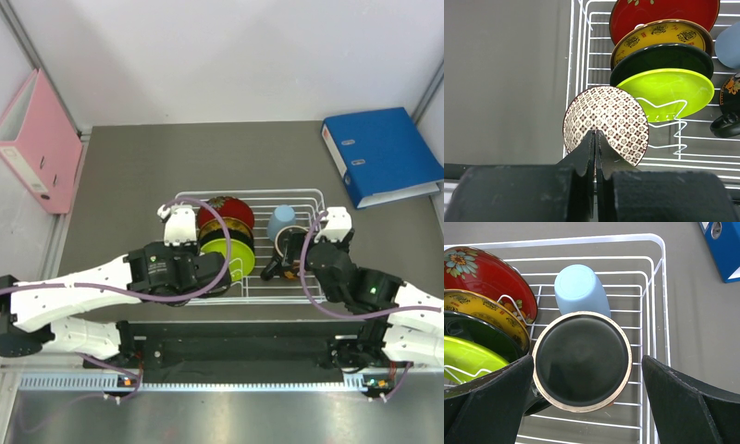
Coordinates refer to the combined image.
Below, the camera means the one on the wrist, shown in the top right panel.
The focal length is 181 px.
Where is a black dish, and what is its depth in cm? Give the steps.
Location: (661, 58)
Opposite edges: (615, 66), (711, 59)
Size in the image = √((711 - 615)² + (66 - 59)²) = 96 px
Real size ≈ 12.3 cm
Depth = focal length × real size / size in the image = 181 × 12.3 / 96 = 23.2 cm
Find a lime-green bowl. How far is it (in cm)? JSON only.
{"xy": [666, 90], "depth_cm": 25.2}
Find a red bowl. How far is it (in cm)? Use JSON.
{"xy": [666, 14], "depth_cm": 27.3}
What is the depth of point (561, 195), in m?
0.033
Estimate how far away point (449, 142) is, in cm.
37.0
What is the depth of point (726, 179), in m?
0.334
